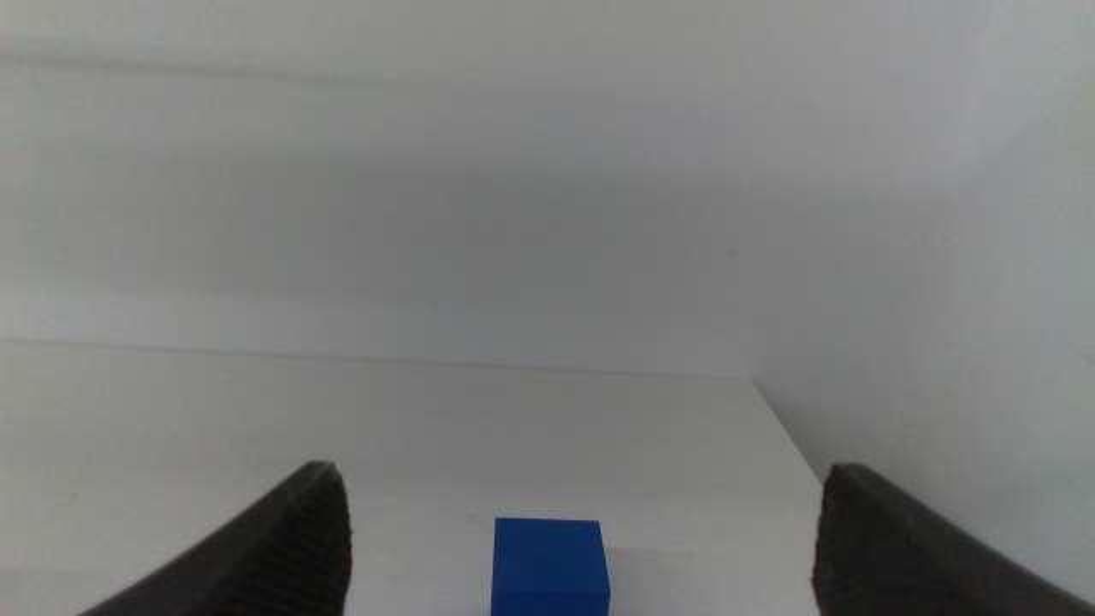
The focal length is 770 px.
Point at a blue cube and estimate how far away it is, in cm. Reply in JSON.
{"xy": [550, 550], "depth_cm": 35.1}
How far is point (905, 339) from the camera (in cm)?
68.3
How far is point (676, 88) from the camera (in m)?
0.605
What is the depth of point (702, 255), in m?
0.652
